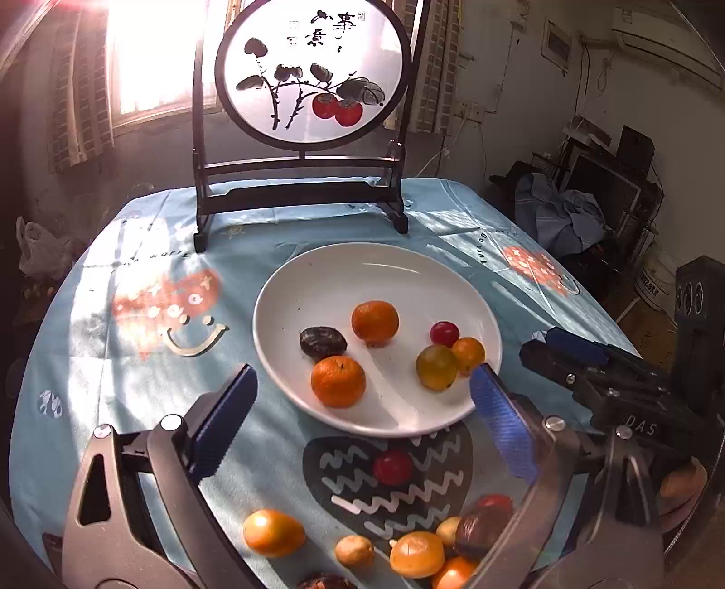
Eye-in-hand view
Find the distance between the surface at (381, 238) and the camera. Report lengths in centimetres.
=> Its depth is about 46.1 cm.
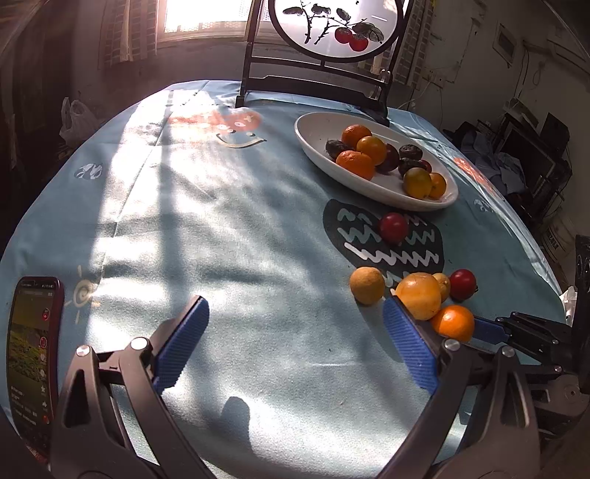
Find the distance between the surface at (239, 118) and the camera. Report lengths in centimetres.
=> Its depth is about 34.5 cm.
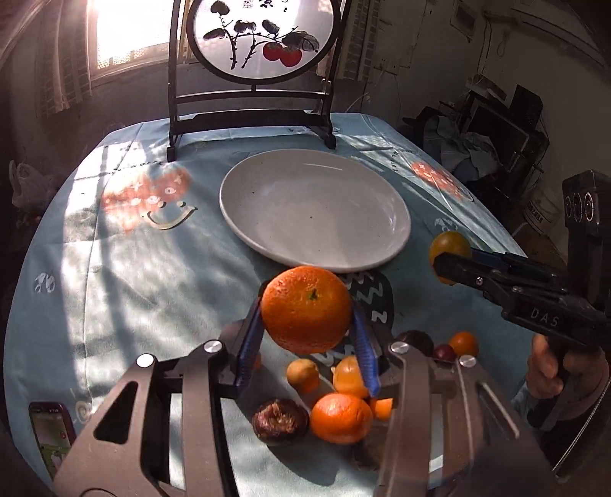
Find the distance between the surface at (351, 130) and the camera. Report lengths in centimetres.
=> Its depth is about 58.9 cm.
